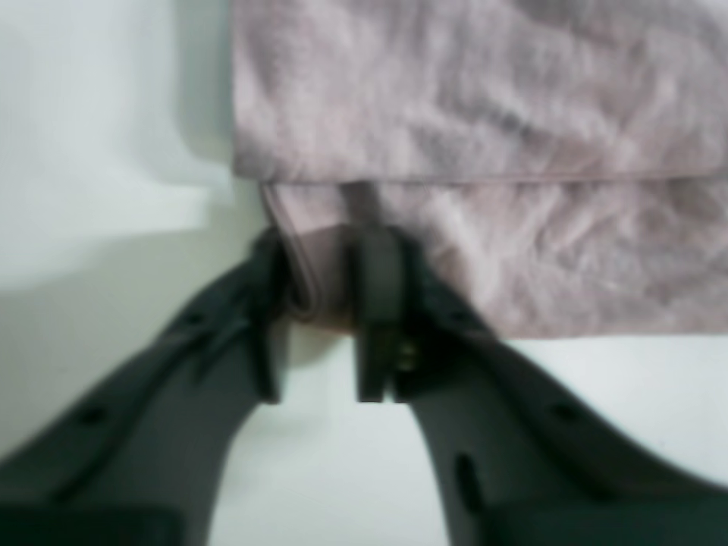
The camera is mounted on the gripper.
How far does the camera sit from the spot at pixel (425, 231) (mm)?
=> Around 113 mm.
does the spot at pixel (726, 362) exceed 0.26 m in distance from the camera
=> No.
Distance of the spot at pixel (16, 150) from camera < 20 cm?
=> Yes.
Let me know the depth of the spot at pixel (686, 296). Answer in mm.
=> Around 120 mm.
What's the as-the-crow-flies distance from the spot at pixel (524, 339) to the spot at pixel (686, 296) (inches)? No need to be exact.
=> Around 2 in.
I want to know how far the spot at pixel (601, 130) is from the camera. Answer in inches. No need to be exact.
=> Around 4 in.
